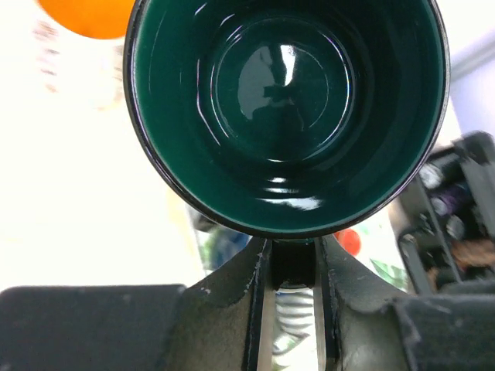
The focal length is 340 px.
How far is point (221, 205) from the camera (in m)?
0.10
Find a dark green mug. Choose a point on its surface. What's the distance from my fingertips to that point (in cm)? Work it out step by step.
Where the fingertips would meet: pixel (294, 229), depth ≈ 14.9 cm
Dark green mug: pixel (288, 90), depth ≈ 12.8 cm
Ahead = object depth − fingertip depth = 12.8 − 14.9 = -2.1 cm
Right of the fingertips ≈ -0.3 cm
Down from the fingertips ≈ -5.6 cm
Distance = √(ahead² + right² + down²) = √((-2.1)² + (-0.3)² + (-5.6)²) = 6.0 cm
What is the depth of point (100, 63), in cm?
28.4
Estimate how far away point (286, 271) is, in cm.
12.3
